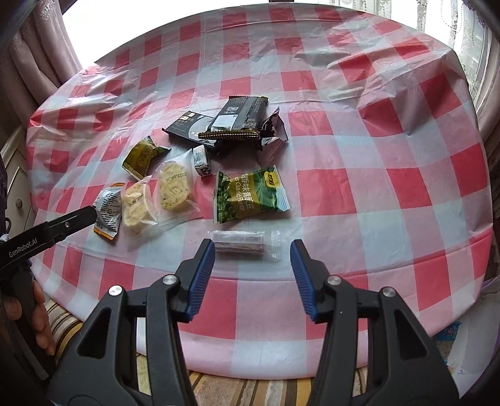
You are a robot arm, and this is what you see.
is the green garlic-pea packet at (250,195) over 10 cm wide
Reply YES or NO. NO.
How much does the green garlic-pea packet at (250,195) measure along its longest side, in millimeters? around 67 mm
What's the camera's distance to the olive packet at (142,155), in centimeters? Looks like 22.5 cm.
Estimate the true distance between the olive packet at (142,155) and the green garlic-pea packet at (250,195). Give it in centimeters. Close to 16.3 cm.
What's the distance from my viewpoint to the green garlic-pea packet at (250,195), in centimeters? Depth: 17.6 cm.
